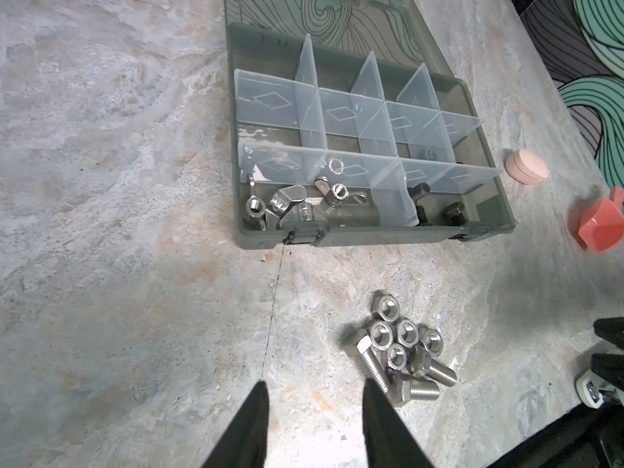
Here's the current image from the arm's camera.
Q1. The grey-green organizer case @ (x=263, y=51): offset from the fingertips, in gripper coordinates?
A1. 2.0 inches to the left, then 5.1 inches up, then 10.3 inches forward

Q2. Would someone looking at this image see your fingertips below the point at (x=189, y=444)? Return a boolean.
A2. false

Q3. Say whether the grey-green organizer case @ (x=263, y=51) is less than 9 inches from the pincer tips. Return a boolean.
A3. false

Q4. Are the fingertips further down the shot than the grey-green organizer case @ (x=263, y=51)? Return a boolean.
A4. true

